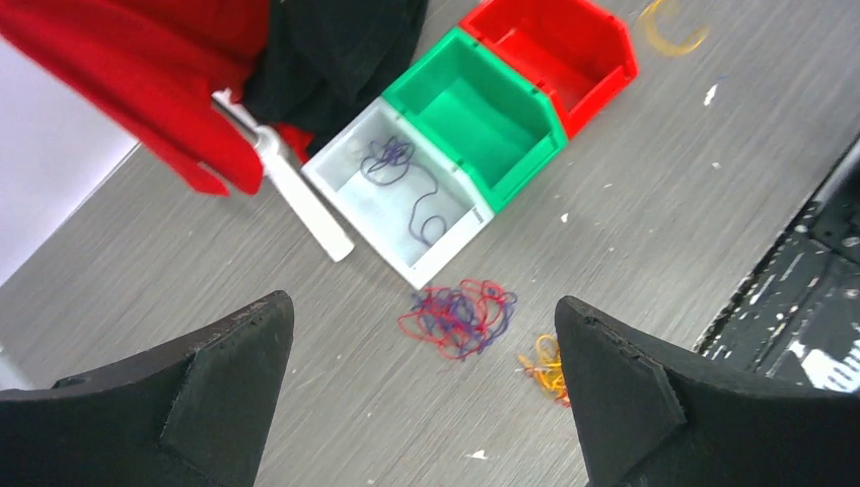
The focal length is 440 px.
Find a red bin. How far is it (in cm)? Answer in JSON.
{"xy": [560, 40], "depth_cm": 54.4}
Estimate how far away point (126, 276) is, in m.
0.57
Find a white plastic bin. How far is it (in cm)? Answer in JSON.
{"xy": [374, 205], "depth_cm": 54.0}
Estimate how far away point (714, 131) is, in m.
0.51
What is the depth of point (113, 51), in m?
0.31
